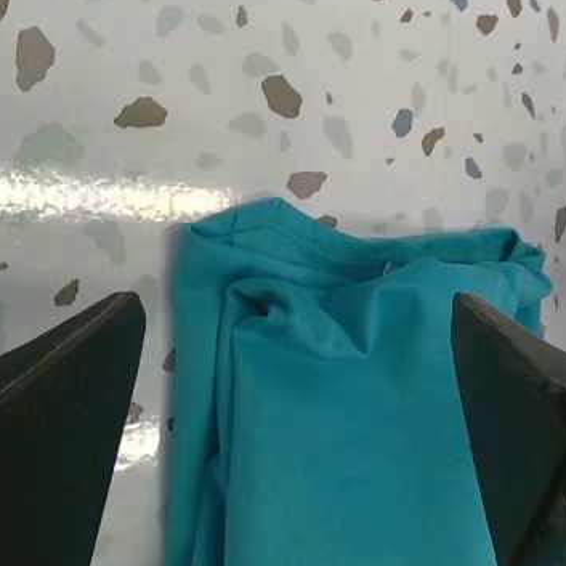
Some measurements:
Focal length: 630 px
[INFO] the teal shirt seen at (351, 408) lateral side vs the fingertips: right
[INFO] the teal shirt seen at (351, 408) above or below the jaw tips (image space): below
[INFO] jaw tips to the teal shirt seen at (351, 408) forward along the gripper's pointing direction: 2.2 cm
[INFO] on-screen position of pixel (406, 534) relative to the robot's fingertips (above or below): below
